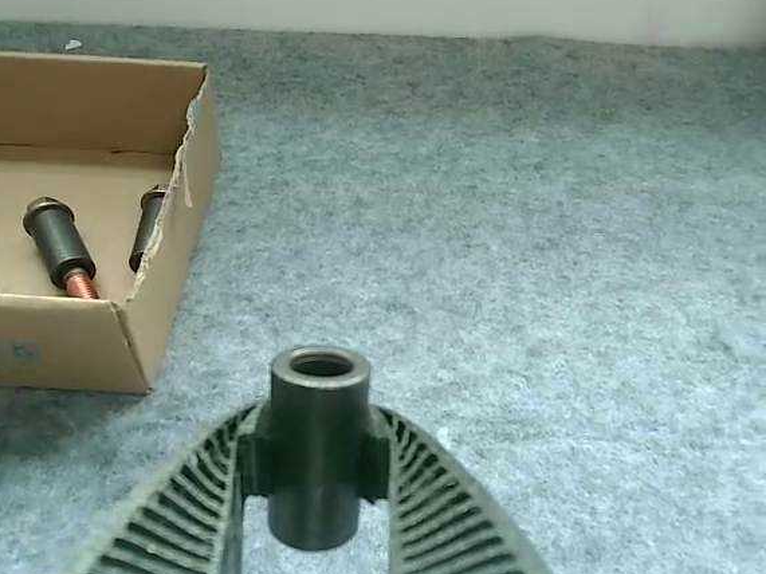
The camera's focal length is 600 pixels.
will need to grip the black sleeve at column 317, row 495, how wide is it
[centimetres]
2.6 cm
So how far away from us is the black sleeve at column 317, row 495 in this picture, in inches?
4.3 in
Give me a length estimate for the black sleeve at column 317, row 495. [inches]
1.5 in
